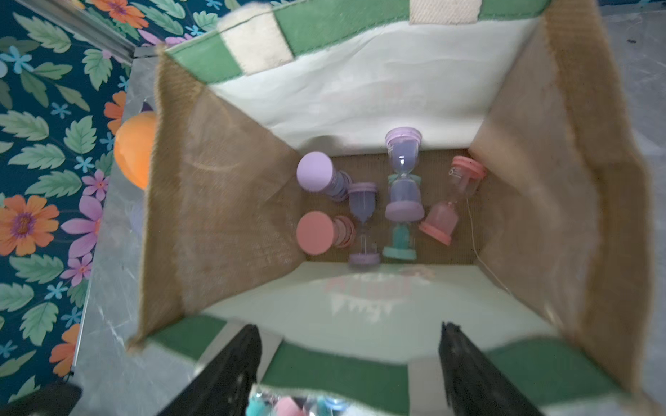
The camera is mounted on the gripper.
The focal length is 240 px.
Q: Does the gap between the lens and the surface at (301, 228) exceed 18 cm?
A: yes
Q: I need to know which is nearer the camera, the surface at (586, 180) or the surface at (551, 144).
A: the surface at (586, 180)
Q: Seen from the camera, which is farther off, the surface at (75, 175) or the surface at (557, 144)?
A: the surface at (75, 175)
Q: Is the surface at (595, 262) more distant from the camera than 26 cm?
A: no
